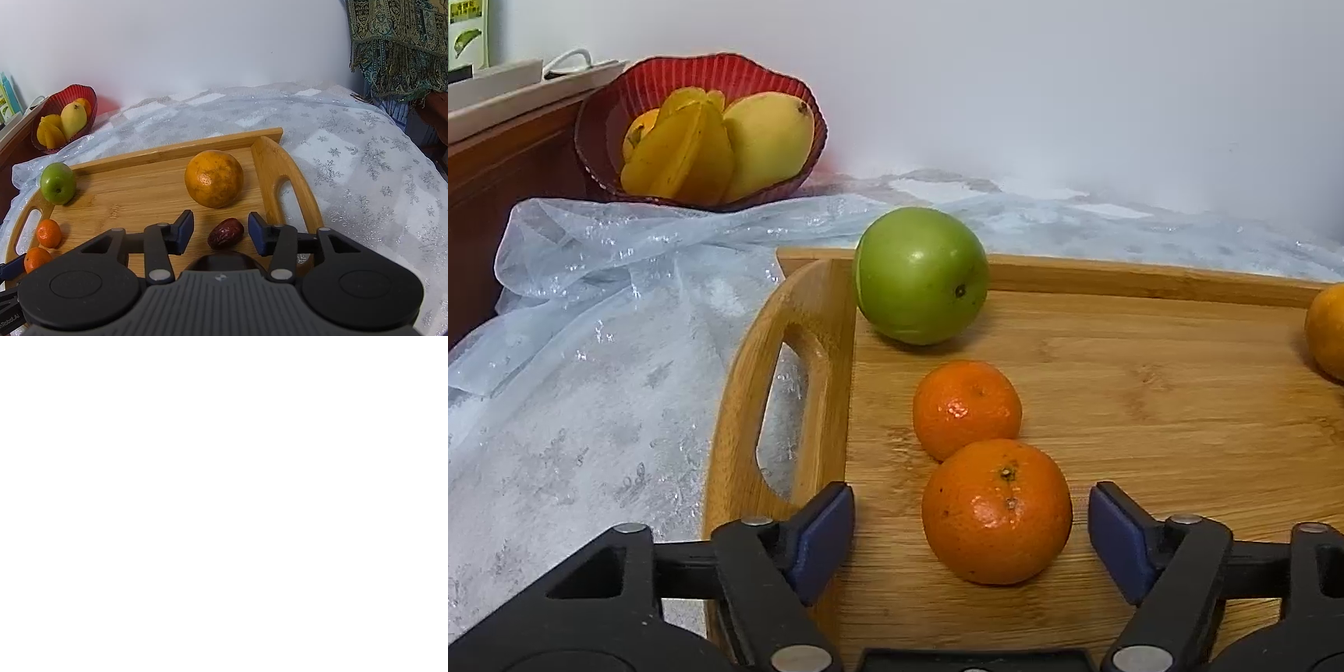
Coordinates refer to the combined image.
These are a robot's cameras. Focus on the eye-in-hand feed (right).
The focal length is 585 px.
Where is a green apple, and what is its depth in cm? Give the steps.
Pixel: (919, 284)
Edge pixels: (921, 207), (921, 346)
Span in pixels = 346 − 207 = 139 px
True span ≈ 5.8 cm
Depth = focal length × true span ÷ span in pixels = 585 × 5.8 ÷ 139 = 24.4 cm
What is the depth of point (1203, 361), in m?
0.27
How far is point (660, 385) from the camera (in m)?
0.23
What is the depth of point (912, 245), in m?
0.23
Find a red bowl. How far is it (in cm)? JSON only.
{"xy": [613, 118], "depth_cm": 39.4}
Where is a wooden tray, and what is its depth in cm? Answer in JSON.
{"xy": [1174, 390], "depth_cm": 24.9}
